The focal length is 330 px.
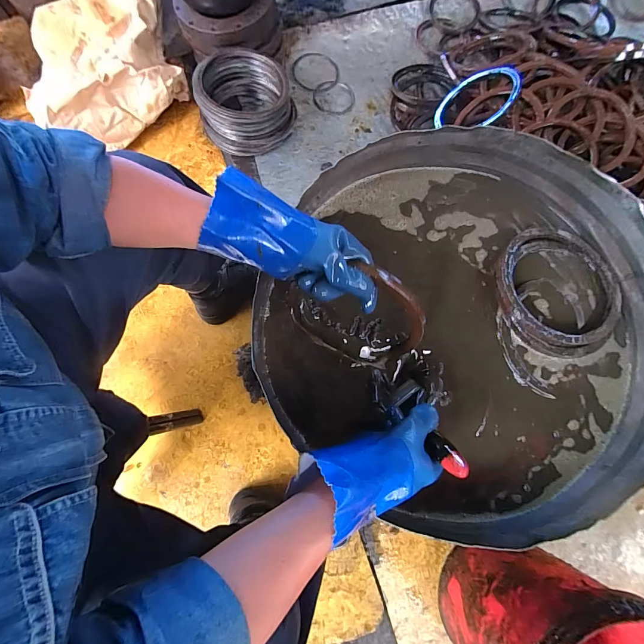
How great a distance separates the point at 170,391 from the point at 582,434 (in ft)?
2.60

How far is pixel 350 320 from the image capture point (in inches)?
19.76

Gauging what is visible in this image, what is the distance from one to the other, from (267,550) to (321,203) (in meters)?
0.47

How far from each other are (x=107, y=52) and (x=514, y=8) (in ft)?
3.90

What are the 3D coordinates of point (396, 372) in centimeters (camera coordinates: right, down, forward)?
(11.3, 7.8, 50.3)

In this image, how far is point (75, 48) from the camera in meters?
0.77

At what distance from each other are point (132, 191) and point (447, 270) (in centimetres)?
43.9

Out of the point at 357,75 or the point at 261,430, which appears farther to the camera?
the point at 357,75

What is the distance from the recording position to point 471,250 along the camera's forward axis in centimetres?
54.5

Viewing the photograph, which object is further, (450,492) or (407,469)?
(450,492)

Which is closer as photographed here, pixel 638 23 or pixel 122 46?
pixel 122 46

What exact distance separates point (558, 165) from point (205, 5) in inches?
33.23

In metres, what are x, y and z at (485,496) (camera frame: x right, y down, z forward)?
(0.225, 0.242, 0.454)

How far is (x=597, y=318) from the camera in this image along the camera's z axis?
0.53 m

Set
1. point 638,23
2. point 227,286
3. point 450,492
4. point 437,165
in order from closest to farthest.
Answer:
point 450,492 → point 437,165 → point 227,286 → point 638,23

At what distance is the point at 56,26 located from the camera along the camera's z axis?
769 millimetres

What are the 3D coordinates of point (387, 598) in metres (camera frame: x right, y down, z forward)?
(0.135, 0.573, 0.674)

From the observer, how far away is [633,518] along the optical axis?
0.77 meters

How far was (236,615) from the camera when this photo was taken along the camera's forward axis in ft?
0.80

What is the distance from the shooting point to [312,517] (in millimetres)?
306

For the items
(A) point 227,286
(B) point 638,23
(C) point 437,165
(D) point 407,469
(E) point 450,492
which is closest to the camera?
(D) point 407,469

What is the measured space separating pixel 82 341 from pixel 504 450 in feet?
1.97

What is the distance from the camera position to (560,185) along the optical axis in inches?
20.98
